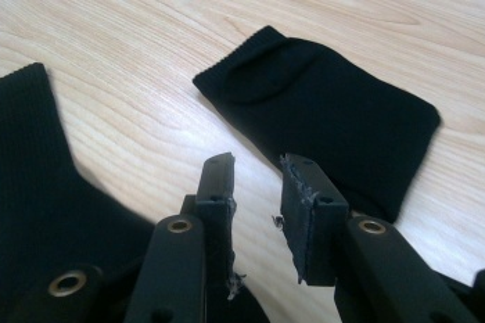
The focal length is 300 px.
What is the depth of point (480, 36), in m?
0.199
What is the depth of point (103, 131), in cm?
19.3
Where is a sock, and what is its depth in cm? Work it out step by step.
Position in the image: (313, 110)
Edges: (220, 62), (416, 169)
Size in the image = sqrt((416 - 220)**2 + (169 - 62)**2) = 223 px
True size ~ 12.8 cm
Depth = focal length * true size / size in the image = 300 * 12.8 / 223 = 17.2 cm
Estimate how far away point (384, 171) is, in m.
0.152
